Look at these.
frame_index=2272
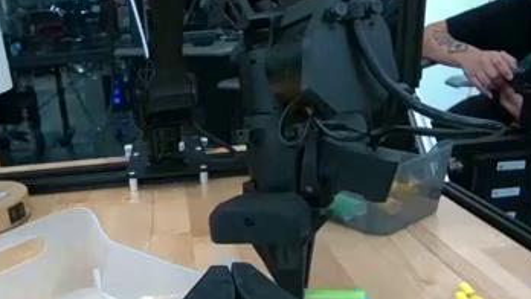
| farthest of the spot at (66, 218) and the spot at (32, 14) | the spot at (32, 14) |
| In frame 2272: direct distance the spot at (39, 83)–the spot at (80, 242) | 305 cm |
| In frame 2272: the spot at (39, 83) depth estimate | 313 cm |
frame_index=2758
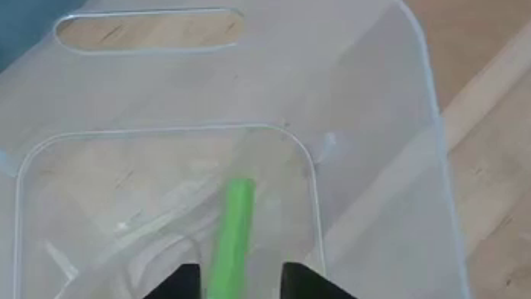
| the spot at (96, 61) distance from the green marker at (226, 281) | 11 cm |
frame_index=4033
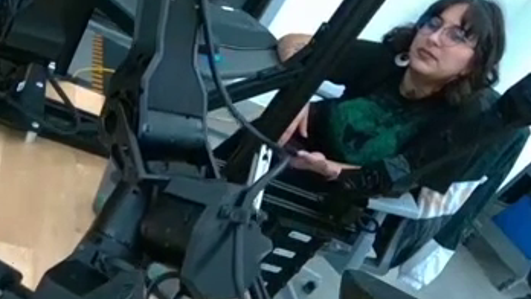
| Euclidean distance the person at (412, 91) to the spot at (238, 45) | 48 cm |
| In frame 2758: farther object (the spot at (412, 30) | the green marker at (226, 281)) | the spot at (412, 30) |
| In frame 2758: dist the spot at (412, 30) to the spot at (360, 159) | 7 cm |
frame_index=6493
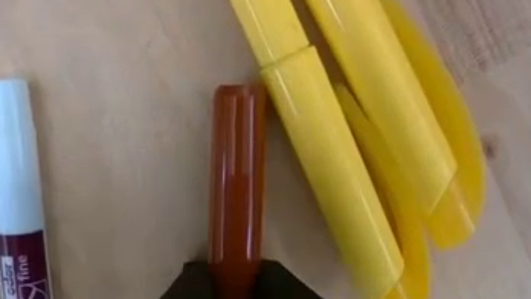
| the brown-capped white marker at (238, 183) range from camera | 9 cm |
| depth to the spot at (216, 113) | 9 cm |
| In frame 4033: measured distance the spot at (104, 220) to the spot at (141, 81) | 10 cm |
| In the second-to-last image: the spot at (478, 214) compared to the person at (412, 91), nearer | the person at (412, 91) |
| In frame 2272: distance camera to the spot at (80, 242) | 43 cm |
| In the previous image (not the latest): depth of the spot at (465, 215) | 160 cm |
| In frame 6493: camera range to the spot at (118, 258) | 10 cm |
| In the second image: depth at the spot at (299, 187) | 21 cm |
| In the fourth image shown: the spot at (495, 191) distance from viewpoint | 11 cm |
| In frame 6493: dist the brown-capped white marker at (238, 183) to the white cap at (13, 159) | 4 cm |
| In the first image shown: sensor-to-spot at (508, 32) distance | 155 cm |
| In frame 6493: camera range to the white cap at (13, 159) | 9 cm |
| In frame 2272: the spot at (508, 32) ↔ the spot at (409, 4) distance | 93 cm |
